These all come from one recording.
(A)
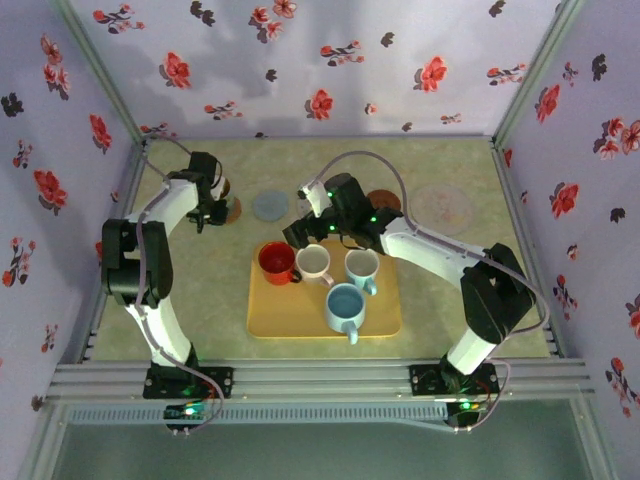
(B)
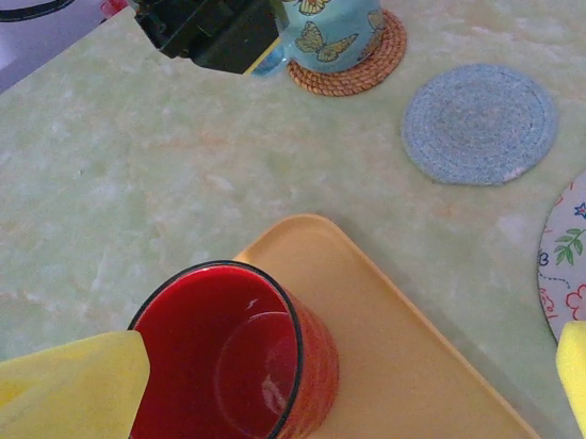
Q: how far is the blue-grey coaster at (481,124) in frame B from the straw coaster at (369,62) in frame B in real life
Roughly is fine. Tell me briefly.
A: That's roughly 11 centimeters.
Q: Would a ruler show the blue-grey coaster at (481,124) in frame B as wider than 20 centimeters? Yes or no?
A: no
